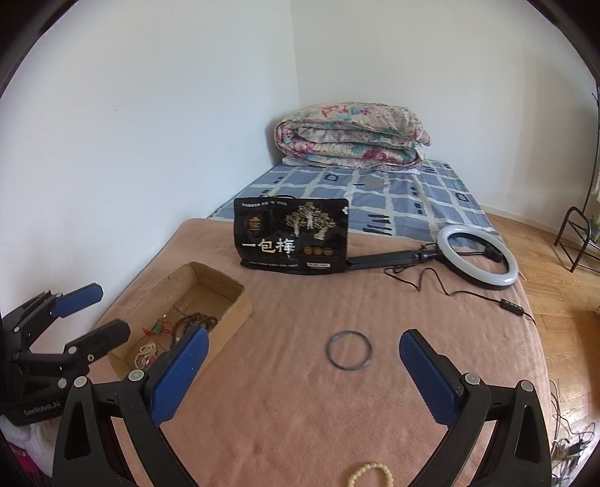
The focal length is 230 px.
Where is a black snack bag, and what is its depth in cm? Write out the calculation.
Position in the image: (290, 235)
Opposite edges: (234, 234), (346, 237)
Size in pixels = sqrt((346 - 234)^2 + (237 - 234)^2) = 112 px
True size: about 23.1 cm
Depth = focal length * true size / size in pixels = 230 * 23.1 / 112 = 47.4 cm
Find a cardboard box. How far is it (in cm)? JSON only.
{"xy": [197, 288], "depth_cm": 45.6}
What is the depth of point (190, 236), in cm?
62.1
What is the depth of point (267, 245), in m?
0.469
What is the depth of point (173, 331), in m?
0.370
